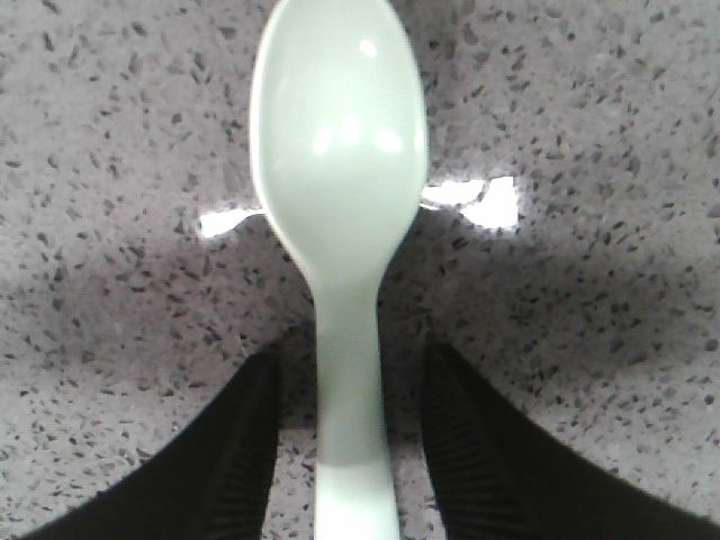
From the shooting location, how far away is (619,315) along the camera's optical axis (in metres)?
0.12

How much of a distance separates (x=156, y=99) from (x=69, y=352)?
59 millimetres

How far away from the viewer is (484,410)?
9.0 centimetres

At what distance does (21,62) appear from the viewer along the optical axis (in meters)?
0.11

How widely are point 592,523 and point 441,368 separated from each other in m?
0.05

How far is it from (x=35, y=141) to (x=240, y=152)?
1.58 inches

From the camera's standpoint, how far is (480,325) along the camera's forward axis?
11.9 centimetres

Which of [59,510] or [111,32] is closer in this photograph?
[111,32]

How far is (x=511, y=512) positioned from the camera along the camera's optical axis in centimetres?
6.8

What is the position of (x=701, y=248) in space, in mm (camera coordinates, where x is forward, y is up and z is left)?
(114, 0, -72)

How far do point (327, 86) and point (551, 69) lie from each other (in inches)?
1.69

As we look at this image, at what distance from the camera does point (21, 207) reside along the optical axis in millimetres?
114

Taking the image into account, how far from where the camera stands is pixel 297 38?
95 mm

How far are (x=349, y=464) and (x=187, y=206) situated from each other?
6.4cm

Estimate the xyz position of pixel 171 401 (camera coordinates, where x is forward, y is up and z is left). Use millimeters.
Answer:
(126, -35, 39)

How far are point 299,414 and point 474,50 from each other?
85 millimetres

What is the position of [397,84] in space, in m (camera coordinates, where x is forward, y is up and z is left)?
(0.097, 0.028, -0.009)

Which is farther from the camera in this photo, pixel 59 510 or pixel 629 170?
pixel 59 510

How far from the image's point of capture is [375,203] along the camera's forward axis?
10.2 cm

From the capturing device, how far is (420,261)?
115 mm
